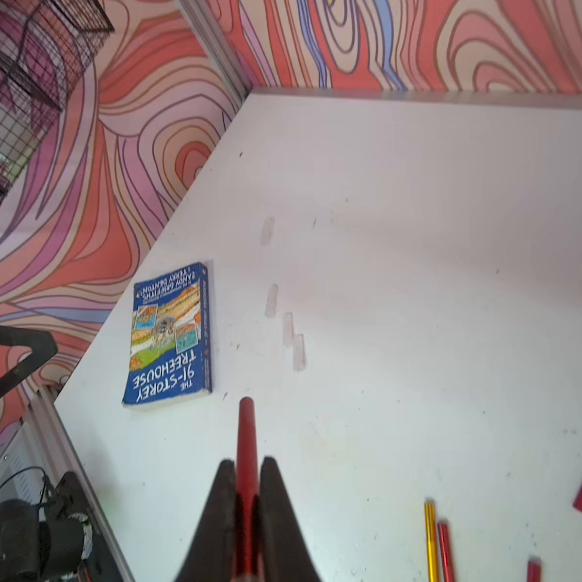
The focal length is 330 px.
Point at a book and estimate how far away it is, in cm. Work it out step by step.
Position in the image: (168, 362)
Edge pixels: (162, 275), (167, 400)
Span in the image = √((167 - 162)² + (400 - 275)²) = 125 px
Real span ≈ 19.3 cm
Depth = focal length · real span / span in the image = 330 · 19.3 / 125 = 51.0 cm
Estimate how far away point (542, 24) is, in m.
0.349
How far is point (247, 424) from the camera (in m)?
0.111
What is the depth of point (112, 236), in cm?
66.4
